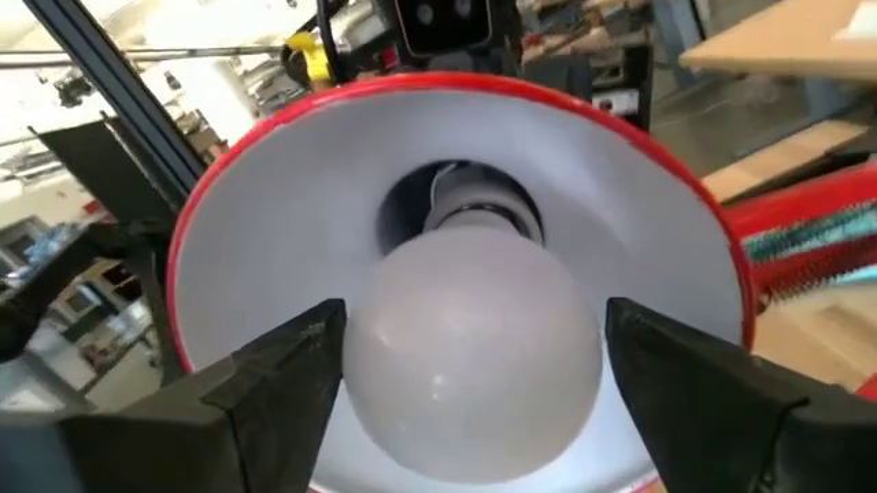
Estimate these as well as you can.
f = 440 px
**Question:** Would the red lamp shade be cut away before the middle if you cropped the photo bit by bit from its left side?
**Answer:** Yes

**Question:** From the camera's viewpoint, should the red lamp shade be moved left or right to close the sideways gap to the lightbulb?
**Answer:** Right

